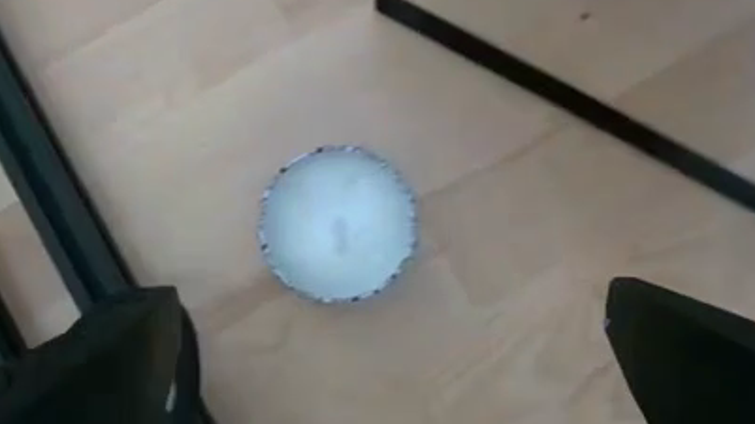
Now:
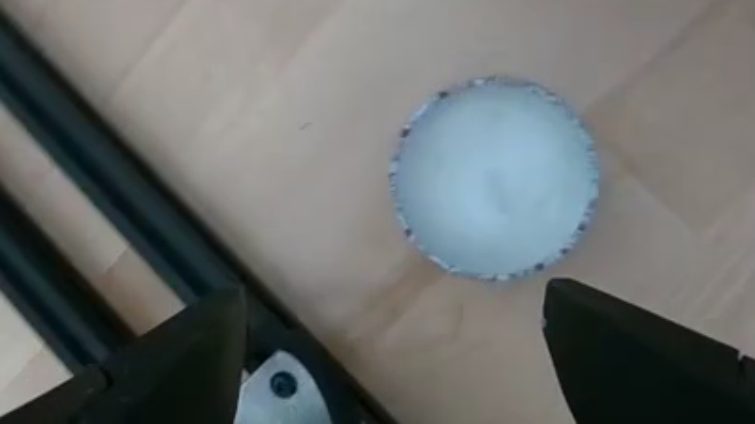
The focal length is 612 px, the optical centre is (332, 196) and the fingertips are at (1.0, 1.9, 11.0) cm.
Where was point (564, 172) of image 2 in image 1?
[390, 233]
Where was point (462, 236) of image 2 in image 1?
[303, 261]
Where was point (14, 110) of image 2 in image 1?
out of view
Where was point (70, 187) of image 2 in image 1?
out of view
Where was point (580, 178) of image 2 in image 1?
[401, 240]
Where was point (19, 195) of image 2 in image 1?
out of view
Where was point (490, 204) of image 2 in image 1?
[331, 242]
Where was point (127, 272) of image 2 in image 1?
[6, 224]
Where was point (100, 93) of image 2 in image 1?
[33, 61]
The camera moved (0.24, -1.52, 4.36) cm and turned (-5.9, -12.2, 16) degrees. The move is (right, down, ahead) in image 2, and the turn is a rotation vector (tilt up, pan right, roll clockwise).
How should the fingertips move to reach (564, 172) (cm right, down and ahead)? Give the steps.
Same point in image 1: (390, 233)
Lens distortion: small
Corrected for the turn = (390, 233) rotated by (5.9, 12.2, -16) degrees = (524, 134)
Parallax in x = 524 − 564 = -40 px
Pixels from centre = 524 − 332 = 192 px
Depth = (focal length × move right − pixels from centre × move ahead) ÷ parallax = (612 × 0.24 − 192 × 4.36) ÷ (-40) = (146.88 − 837.12) ÷ (-40) = -690.24 ÷ (-40) = 17.3 cm
Right of the camera = (x − centre x) × depth ÷ focal length = (564 − 332) × 17.3 ÷ 612 = 6.6 cm
Down from the camera = (y − centre y) × depth ÷ focal length = (172 − 196) × 17.3 ÷ 612 = -0.7 cm
From the fingertips = (right, down, depth) − fingertips = (6.6, -0.7, 17.3) − (1.0, 1.9, 11.0) = (5.6, -2.6, 6.3) cm
Between the fingers? no
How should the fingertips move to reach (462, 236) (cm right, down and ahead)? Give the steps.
Same point in image 1: (303, 261)
Lens distortion: small
Corrected for the turn = (303, 261) rotated by (5.9, 12.2, -16) degrees = (443, 186)
Parallax in y = 186 − 236 = -50 px
Pixels from centre = 186 − 196 = -10 px
Depth = (focal length × move down − pixels from centre × move ahead) ÷ parallax = (612 × (-1.52) − (-10) × 4.36) ÷ (-50) = (-930.24 − (-43.6)) ÷ (-50) = -886.64 ÷ (-50) = 17.7 cm
Right of the camera = (x − centre x) × depth ÷ focal length = (462 − 332) × 17.7 ÷ 612 = 3.8 cm
Down from the camera = (y − centre y) × depth ÷ focal length = (236 − 196) × 17.7 ÷ 612 = 1.2 cm
From the fingertips = (right, down, depth) − fingertips = (3.8, 1.2, 17.7) − (1.0, 1.9, 11.0) = (2.8, -0.7, 6.7) cm
Between the fingers? no
